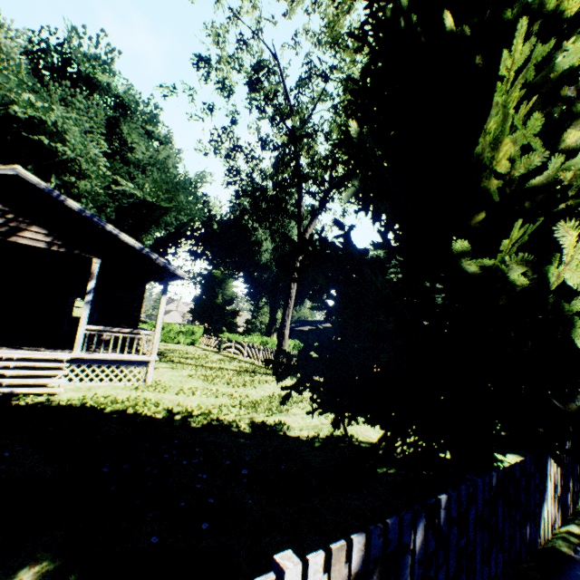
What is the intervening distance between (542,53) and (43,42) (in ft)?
117

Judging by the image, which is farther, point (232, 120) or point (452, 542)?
point (232, 120)

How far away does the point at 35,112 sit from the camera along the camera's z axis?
723 inches

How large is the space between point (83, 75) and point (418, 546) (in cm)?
3698

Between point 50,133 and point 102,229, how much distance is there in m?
14.6

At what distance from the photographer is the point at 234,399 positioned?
1067 cm

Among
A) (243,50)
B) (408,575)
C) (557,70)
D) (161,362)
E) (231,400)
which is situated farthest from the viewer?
(161,362)

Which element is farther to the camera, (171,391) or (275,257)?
(275,257)

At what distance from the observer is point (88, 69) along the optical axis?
26.3m

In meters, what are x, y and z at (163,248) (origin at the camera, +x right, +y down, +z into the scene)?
(-20.71, -6.75, 47.50)

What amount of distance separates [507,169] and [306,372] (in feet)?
9.66

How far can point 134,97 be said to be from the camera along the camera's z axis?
27.6 m

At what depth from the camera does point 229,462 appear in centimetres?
564

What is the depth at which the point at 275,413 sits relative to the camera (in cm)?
933

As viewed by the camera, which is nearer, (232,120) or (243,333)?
(232,120)

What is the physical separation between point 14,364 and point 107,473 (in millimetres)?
6553

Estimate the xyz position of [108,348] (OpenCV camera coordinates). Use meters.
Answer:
(-8.34, 2.68, 13.30)

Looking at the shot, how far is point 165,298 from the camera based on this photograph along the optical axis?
11.9 m

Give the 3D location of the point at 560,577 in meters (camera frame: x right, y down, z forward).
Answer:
(3.24, 3.44, 3.47)

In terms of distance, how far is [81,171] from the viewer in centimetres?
2144

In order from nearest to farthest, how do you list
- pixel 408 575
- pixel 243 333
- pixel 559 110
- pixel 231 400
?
pixel 408 575
pixel 559 110
pixel 231 400
pixel 243 333

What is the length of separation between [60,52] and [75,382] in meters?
30.2

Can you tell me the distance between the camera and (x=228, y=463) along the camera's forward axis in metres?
5.60
